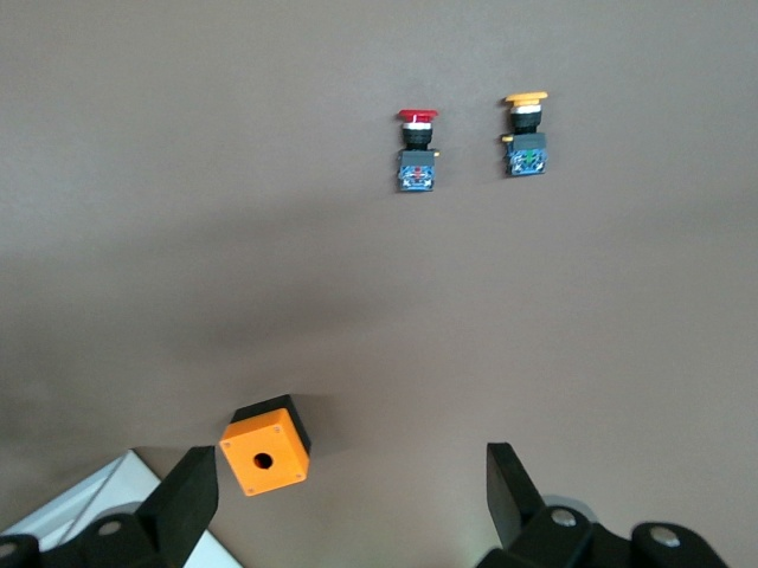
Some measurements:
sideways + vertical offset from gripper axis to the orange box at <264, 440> left 4.4 inches, down 5.7 inches
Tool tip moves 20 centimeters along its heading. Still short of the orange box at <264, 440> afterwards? yep
